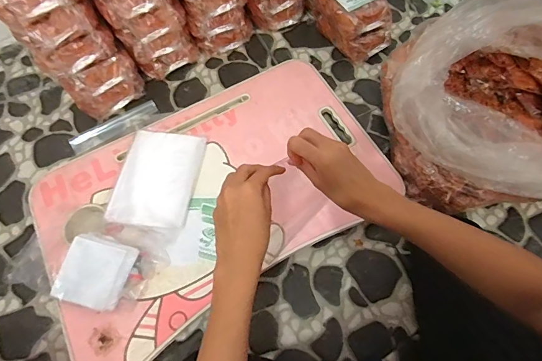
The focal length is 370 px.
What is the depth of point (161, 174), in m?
0.661
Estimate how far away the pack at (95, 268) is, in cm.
59.0
